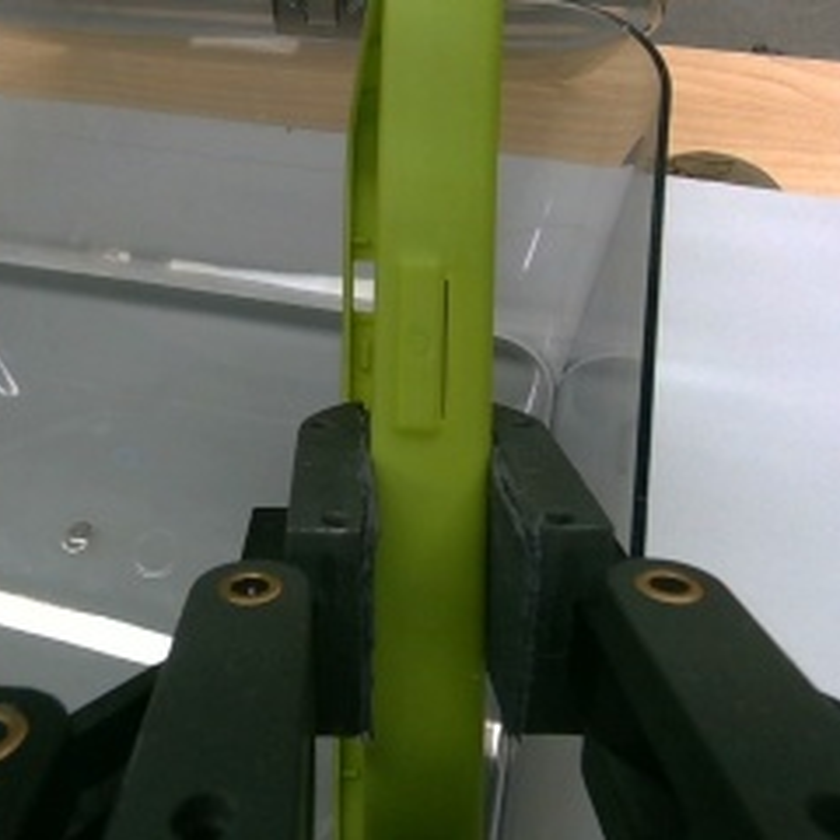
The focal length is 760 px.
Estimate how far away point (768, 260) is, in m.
0.223
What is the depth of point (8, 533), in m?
0.198
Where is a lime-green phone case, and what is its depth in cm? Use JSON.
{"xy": [418, 316], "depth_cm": 7.3}
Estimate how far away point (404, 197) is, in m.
0.073
